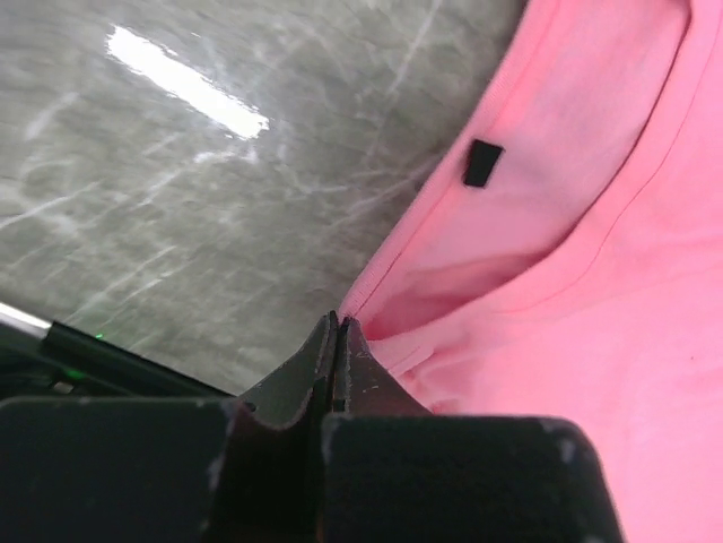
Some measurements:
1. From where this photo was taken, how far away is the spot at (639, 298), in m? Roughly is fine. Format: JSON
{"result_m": 0.22}
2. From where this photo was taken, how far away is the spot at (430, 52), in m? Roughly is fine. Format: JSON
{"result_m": 0.16}
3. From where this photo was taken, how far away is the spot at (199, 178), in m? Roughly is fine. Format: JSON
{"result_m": 0.18}
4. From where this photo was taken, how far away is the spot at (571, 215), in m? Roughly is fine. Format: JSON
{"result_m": 0.19}
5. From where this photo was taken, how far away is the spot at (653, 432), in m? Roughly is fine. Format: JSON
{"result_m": 0.28}
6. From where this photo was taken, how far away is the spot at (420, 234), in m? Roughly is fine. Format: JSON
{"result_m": 0.20}
